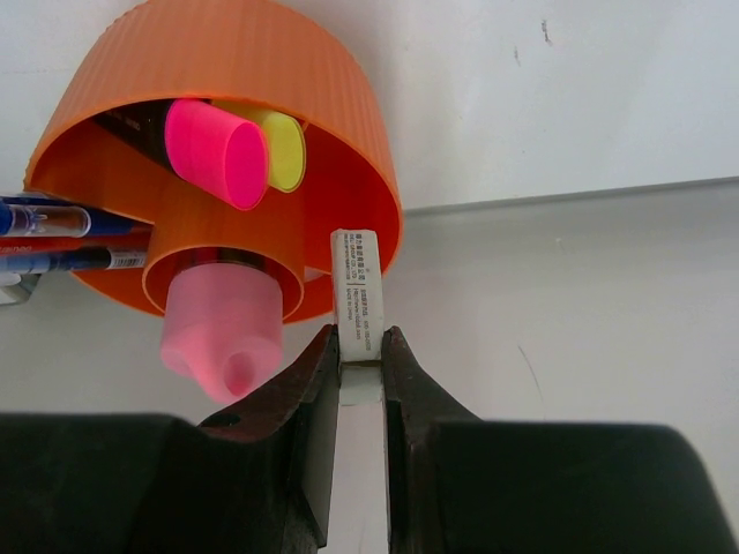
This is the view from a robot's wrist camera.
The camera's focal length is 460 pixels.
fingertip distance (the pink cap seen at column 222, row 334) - 4.6 cm.
